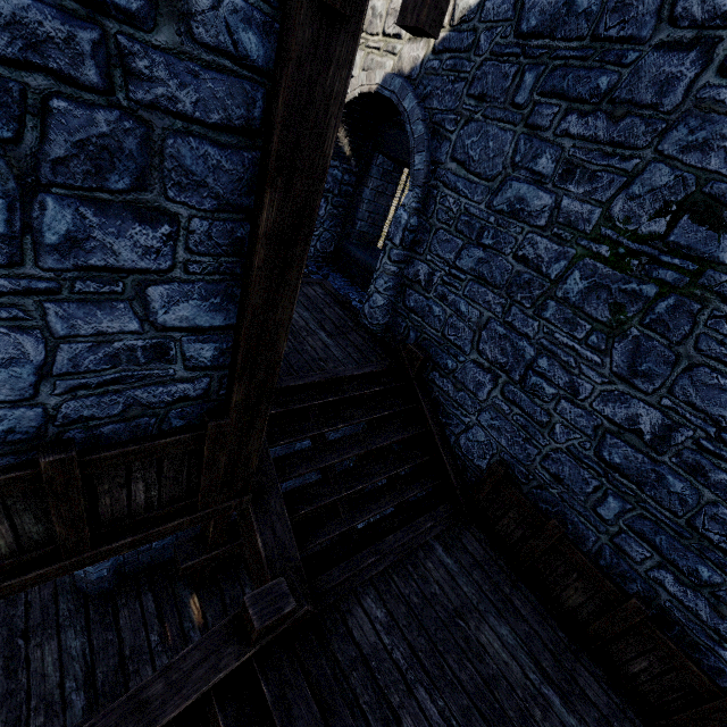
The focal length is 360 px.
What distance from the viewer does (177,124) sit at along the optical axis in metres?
1.62

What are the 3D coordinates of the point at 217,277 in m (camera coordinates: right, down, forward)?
(-0.87, -0.51, 2.16)

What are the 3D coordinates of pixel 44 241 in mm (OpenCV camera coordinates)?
(-1402, -537, 1600)

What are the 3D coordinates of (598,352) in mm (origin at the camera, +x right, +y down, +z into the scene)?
(2609, -120, 4043)

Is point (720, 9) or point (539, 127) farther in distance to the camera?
point (539, 127)

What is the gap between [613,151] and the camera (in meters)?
3.72

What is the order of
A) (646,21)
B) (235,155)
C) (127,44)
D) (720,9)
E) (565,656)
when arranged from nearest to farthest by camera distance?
(127,44) < (235,155) < (720,9) < (646,21) < (565,656)

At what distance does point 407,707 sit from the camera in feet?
11.1

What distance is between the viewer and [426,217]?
5.62 meters

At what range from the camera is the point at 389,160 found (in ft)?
25.0

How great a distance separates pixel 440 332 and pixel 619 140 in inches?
119

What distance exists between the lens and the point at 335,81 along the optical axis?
5.74 feet

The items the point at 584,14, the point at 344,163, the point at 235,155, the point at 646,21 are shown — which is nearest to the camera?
the point at 235,155

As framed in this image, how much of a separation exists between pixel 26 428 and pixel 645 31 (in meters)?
5.91

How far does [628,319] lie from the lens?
3.79 metres

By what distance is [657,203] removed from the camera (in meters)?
3.51

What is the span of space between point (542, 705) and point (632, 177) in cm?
545

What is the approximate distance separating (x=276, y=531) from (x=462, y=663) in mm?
2412

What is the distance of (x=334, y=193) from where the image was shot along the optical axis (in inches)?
321

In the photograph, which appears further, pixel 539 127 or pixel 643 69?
pixel 539 127

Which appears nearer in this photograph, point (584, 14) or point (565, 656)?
point (584, 14)

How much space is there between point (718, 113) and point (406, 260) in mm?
3761

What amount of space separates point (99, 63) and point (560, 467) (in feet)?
17.2
